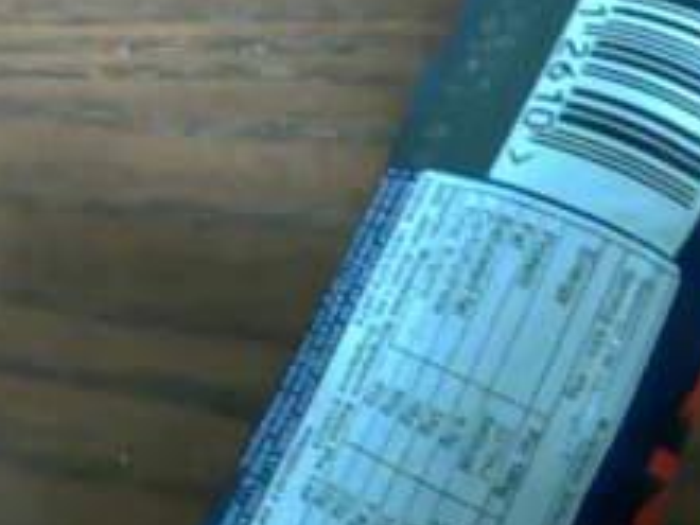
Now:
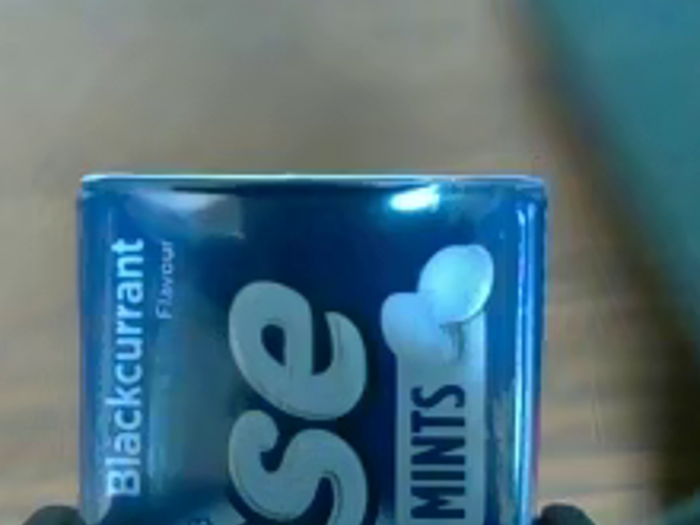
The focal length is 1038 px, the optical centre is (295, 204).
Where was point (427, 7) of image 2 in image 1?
out of view
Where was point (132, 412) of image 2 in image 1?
moved
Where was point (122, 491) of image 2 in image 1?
moved
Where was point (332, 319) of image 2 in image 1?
moved
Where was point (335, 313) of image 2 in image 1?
moved
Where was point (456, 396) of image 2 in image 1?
moved
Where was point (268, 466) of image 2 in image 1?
moved
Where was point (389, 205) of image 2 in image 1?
moved
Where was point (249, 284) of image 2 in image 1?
moved
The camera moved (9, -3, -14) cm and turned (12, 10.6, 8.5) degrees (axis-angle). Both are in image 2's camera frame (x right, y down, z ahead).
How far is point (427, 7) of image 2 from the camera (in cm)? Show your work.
In image 1: out of view, so can't triangulate
Depth ≈ 29.3 cm
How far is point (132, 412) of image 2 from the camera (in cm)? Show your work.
In image 1: it moved, so can't triangulate
Depth ≈ 8.4 cm
